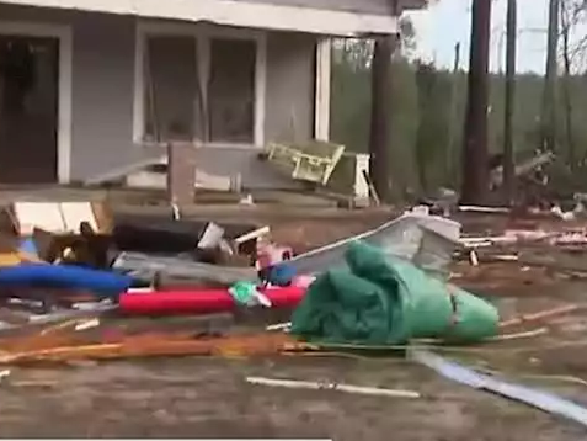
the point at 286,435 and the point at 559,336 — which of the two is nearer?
the point at 286,435

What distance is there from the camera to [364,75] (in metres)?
7.33

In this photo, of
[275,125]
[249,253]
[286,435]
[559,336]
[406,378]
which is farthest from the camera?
[275,125]

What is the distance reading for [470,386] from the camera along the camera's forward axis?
181 inches

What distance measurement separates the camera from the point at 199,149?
8659 millimetres

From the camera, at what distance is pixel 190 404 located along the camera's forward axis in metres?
4.25

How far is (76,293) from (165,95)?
302cm

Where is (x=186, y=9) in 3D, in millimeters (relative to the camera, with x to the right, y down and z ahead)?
(-715, -1426, 8788)

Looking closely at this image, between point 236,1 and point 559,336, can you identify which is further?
point 236,1

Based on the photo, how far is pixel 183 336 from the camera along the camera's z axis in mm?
5410

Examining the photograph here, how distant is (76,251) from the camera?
720 centimetres

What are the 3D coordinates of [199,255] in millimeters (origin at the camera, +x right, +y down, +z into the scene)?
(-498, 188, 7084)

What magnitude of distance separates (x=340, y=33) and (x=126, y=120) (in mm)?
1613

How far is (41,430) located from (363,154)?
355 cm

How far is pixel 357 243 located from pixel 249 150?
9.29 feet

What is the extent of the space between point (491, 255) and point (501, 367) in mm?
3243

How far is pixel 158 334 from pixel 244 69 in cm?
422

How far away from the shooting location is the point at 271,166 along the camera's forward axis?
8502mm

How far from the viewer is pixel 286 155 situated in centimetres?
834

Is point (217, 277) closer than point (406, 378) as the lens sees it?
No

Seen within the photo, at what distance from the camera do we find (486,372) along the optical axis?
4.85 metres

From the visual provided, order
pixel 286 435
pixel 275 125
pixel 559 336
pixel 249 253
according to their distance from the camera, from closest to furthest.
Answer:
pixel 286 435 → pixel 559 336 → pixel 249 253 → pixel 275 125

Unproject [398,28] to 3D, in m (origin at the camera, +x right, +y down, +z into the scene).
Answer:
(0.64, -1.18, 7.86)
